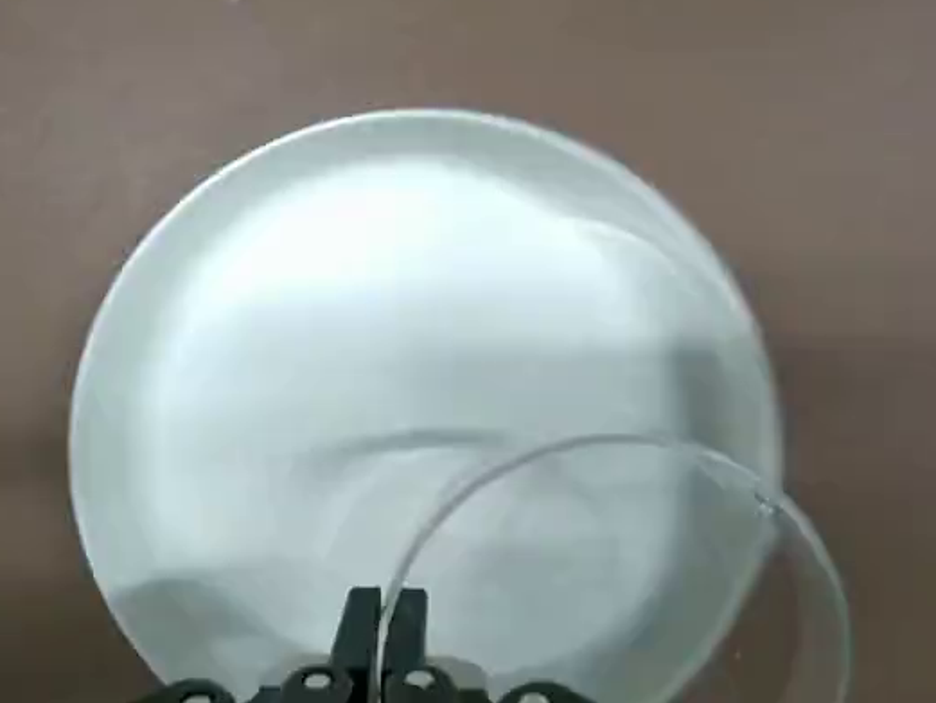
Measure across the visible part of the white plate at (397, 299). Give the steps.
Actual size ≈ 17.4 cm
Edge pixels: (73, 493), (703, 239)
Size in pixels = sqrt((703 - 73)^2 + (493 - 239)^2) = 679 px
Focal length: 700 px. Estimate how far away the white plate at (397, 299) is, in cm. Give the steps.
Depth = focal length * actual size / size in pixels = 700 * 17.4 / 679 = 17.9 cm
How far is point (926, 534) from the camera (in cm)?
20.3
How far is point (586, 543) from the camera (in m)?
0.197
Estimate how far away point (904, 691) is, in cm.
21.2
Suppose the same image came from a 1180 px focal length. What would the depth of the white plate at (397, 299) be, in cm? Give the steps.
Depth = focal length * actual size / size in pixels = 1180 * 17.4 / 679 = 30.2 cm
